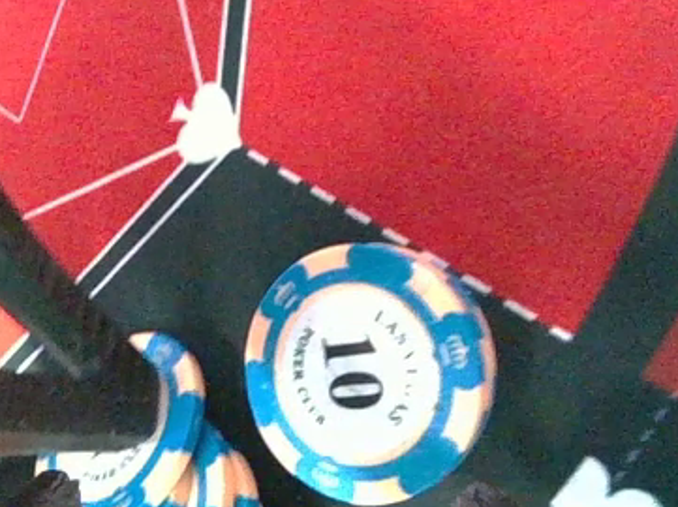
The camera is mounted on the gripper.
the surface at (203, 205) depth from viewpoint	14.0 cm
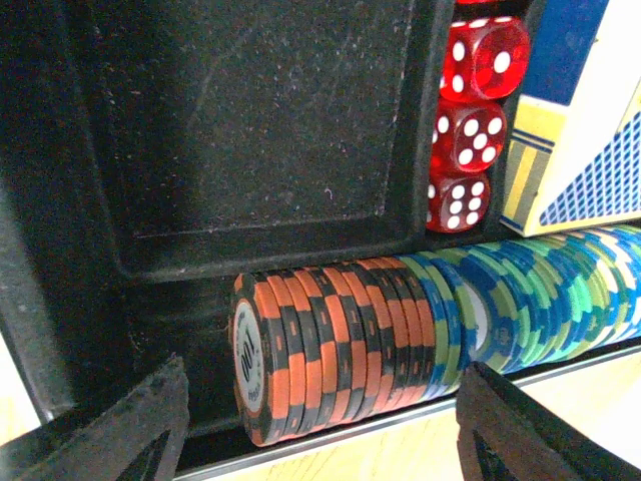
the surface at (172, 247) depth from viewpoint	9.5 cm
